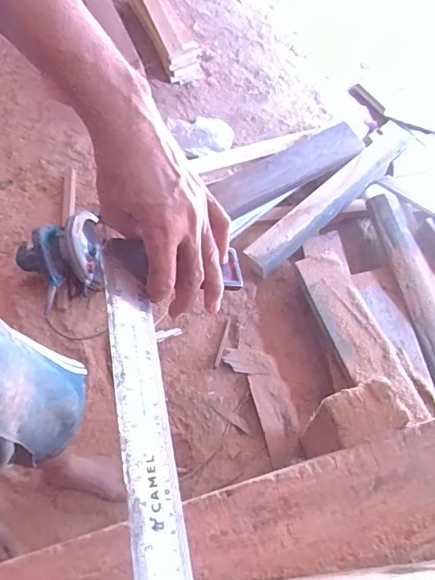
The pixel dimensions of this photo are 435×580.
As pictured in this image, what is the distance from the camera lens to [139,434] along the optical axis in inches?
12.46

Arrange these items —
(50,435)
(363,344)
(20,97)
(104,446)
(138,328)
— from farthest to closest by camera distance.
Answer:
1. (20,97)
2. (104,446)
3. (363,344)
4. (50,435)
5. (138,328)

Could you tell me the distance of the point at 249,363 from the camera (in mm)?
1124

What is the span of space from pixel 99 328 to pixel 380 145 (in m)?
0.876

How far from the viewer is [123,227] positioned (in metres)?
0.365

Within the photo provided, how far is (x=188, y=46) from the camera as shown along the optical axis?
143.9 cm

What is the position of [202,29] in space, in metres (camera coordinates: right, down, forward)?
(-0.052, -0.935, 1.638)

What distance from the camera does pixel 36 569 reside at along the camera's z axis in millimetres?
368

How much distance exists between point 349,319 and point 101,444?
0.674 meters

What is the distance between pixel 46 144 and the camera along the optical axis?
1468 mm

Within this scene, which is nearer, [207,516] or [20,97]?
[207,516]

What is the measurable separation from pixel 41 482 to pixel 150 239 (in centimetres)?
98.1

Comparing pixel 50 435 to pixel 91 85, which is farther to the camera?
pixel 50 435

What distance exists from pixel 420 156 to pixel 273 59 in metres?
0.603

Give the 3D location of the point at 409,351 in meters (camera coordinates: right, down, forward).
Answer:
(0.417, 0.133, 1.002)

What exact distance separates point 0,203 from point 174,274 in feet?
4.023

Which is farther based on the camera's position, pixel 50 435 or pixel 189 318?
pixel 189 318

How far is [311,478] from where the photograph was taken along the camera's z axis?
1.290 ft

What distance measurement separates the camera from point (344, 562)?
0.369 meters

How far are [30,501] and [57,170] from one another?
3.038 ft

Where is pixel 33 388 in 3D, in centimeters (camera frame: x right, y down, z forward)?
(-25.4, 13.6, 63.6)

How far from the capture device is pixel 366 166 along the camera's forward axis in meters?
1.186

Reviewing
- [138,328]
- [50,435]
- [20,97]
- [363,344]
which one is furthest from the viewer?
[20,97]
